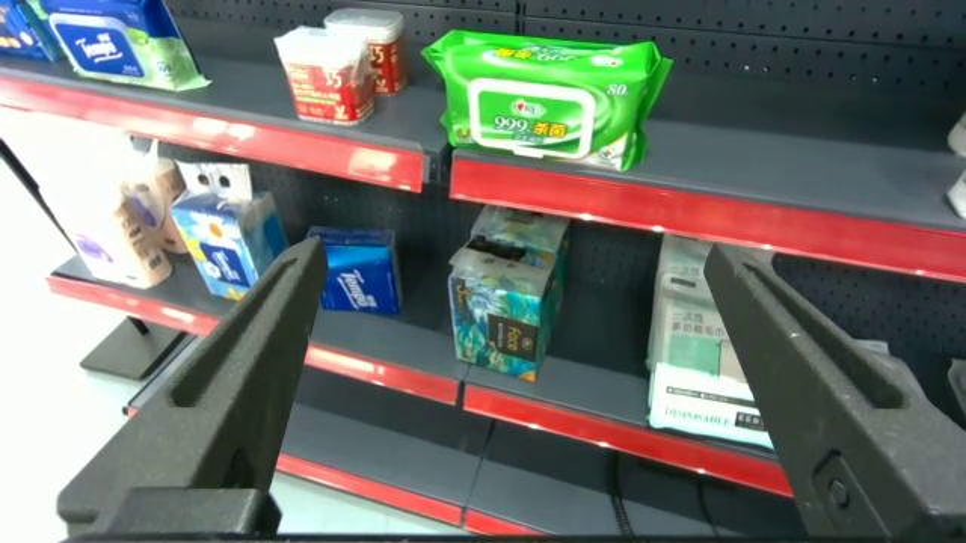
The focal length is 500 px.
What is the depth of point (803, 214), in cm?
43.0
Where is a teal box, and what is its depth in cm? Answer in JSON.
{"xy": [512, 296], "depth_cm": 63.8}
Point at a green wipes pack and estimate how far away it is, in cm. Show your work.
Location: (547, 97)
Edges: (446, 95), (652, 107)
Span in pixels = sqrt((652 - 446)**2 + (107 - 95)**2) = 206 px
True span ~ 18.4 cm
Distance = focal length * true span / span in pixels = 500 * 18.4 / 206 = 44.7 cm
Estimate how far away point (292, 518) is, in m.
1.011
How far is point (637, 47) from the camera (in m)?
0.424
